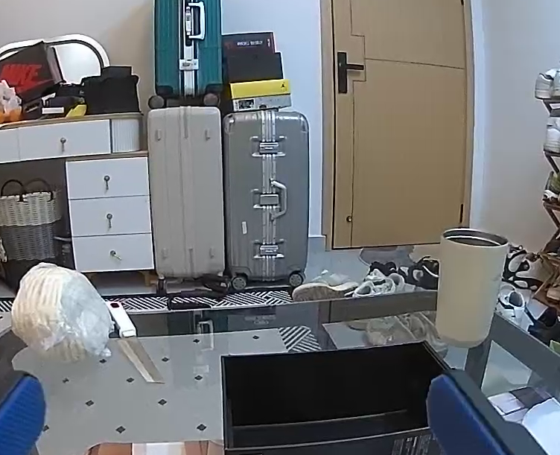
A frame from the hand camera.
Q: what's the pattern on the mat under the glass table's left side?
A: small dark diamonds
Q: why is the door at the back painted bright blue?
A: It isn't blue, the door is a tan, wood-like colour.
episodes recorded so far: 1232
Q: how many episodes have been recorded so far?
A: 1232 episodes have been recorded so far.
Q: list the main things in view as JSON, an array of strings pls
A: ["glass table", "open black box", "cream cup", "white plastic-wrapped bundle", "suitcases", "white drawers", "woven basket", "shoes", "door", "shoe rack"]
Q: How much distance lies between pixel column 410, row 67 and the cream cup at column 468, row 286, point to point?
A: approximately 2.13 meters
